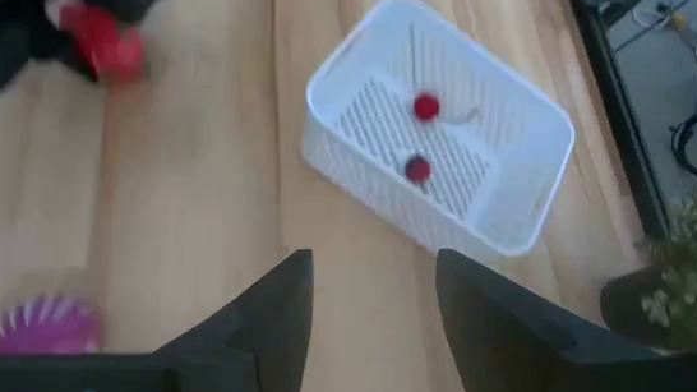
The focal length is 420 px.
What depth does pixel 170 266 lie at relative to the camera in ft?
0.976

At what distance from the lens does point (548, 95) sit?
468 mm

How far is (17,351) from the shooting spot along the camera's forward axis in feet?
0.732

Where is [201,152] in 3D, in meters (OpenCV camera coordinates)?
(-0.119, -0.035, 0.332)

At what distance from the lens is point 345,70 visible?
0.377 metres

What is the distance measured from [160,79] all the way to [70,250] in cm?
15.2

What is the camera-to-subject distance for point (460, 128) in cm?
40.4

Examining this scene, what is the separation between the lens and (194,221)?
31.3 cm

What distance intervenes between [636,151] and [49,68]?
22.38 inches

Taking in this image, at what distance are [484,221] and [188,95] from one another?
0.916 feet

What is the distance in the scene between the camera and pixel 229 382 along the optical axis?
47mm

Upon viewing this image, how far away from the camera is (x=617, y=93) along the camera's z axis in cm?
47.6

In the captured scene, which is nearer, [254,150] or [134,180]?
[134,180]

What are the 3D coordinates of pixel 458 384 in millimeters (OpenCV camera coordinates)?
(88, 150, 331)

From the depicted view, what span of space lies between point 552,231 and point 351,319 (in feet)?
0.732

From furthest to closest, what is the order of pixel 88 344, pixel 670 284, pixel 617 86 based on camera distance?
1. pixel 617 86
2. pixel 670 284
3. pixel 88 344

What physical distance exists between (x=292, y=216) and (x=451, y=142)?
0.173 m

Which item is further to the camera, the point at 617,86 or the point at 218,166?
the point at 617,86

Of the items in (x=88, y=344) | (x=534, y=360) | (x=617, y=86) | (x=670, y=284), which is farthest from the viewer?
(x=617, y=86)

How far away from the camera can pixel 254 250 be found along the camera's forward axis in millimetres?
319

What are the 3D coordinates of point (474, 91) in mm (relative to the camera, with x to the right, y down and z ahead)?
(112, -94, 371)

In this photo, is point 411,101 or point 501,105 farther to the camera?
point 411,101

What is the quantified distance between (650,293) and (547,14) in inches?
13.71
